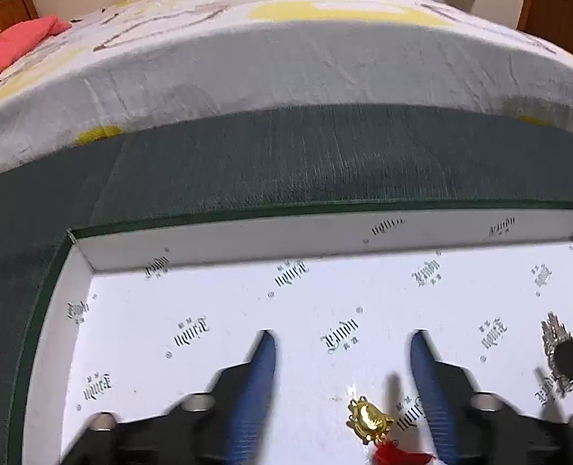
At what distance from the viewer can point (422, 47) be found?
0.314 m

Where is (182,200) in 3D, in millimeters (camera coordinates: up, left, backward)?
(25, 81, -250)

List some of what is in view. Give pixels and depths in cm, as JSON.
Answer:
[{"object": "red tassel", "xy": [400, 460], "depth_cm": 9.7}, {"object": "shallow white tray", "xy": [321, 236], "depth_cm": 16.9}, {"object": "bed", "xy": [290, 41], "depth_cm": 32.1}]

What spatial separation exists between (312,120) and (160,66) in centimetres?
19.1

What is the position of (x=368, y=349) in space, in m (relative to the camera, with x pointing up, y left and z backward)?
(-0.053, -0.036, -0.141)

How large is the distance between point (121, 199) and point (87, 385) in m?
0.166

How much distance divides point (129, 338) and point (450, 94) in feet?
1.297

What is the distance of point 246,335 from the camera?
5.92 inches

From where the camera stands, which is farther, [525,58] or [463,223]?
[525,58]

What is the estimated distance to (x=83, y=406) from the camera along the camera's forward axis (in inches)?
5.00

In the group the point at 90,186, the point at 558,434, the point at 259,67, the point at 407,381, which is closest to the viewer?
the point at 558,434

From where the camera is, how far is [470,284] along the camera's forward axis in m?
0.158

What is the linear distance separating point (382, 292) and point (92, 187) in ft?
0.898

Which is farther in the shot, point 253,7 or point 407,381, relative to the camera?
point 253,7

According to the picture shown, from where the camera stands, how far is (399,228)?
0.547ft

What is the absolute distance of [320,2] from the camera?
0.425m

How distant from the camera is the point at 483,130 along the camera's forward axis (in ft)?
0.998

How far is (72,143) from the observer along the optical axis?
364mm
